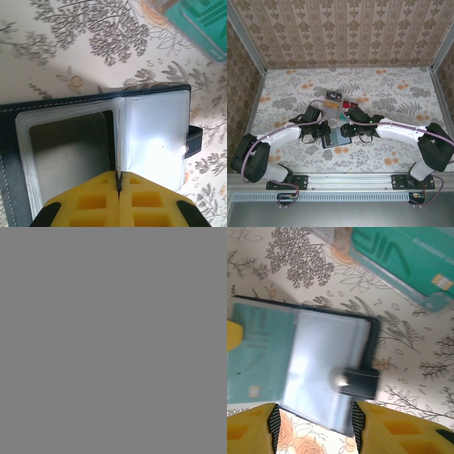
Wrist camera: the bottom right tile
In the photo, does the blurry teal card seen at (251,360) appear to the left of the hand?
yes
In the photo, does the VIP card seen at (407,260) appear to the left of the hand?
no
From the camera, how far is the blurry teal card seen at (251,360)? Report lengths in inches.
6.3
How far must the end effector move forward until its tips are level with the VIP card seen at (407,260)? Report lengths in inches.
2.2
